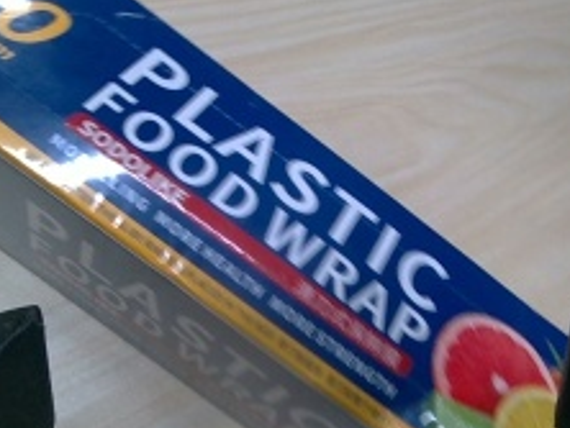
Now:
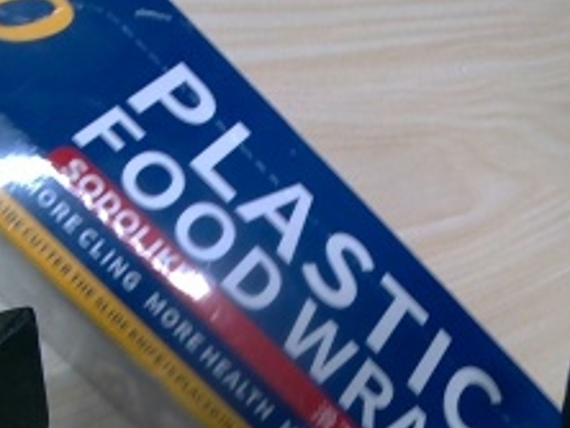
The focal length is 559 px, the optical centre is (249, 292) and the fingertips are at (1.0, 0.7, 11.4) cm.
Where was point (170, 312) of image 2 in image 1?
[174, 224]
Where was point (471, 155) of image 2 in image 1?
[412, 116]
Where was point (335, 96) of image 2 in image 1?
[286, 81]
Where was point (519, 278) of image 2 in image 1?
[470, 214]
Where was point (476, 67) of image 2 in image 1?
[405, 45]
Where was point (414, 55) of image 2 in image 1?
[350, 40]
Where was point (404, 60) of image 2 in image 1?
[342, 46]
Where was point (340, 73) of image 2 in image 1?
[288, 63]
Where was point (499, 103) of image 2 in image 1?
[431, 72]
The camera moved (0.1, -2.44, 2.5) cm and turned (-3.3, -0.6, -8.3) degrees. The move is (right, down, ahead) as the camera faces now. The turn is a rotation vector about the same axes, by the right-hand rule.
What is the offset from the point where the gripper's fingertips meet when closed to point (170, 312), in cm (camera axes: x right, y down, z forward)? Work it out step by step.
Match in image 1: (174, 224)
Lens distortion: small
With the camera's turn undone = (174, 224) rotated by (3.3, 0.6, 8.3) degrees = (192, 181)
Shift in y = 181 - 312 = -131 px
Pixels from centre = 181 - 292 = -111 px
Depth = (focal length · move down - pixels from centre · move ahead) / shift = (559 · (-2.44) - (-111) · 2.5) / (-131) = (-1363.96 - (-277.5)) / (-131) = -1086.46 / (-131) = 8.3 cm
Right of the camera = (x - centre x) · depth / focal length = (170 - 249) · 8.3 / 559 = -1.2 cm
Down from the camera = (y - centre y) · depth / focal length = (312 - 292) · 8.3 / 559 = 0.3 cm
Offset = (right, down, depth) - fingertips = (-1.2, 0.3, 8.3) - (1.0, 0.7, 11.4) = (-2.2, -0.4, -3.1) cm
If I closed now, would that point be between the fingertips? maybe
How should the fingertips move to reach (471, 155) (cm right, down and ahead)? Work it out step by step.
Match in image 1: (412, 116)
Lens distortion: small
With the camera's turn undone = (412, 116) rotated by (3.3, 0.6, 8.3) degrees = (448, 106)
Shift in y = 106 - 155 = -49 px
Pixels from centre = 106 - 292 = -186 px
Depth = (focal length · move down - pixels from centre · move ahead) / shift = (559 · (-2.44) - (-186) · 2.5) / (-49) = (-1363.96 - (-465)) / (-49) = -898.96 / (-49) = 18.3 cm
Right of the camera = (x - centre x) · depth / focal length = (471 - 249) · 18.3 / 559 = 7.3 cm
Down from the camera = (y - centre y) · depth / focal length = (155 - 292) · 18.3 / 559 = -4.5 cm
Offset = (right, down, depth) - fingertips = (7.3, -4.5, 18.3) - (1.0, 0.7, 11.4) = (6.3, -5.2, 6.9) cm
If I closed now, would that point be between the fingertips? no
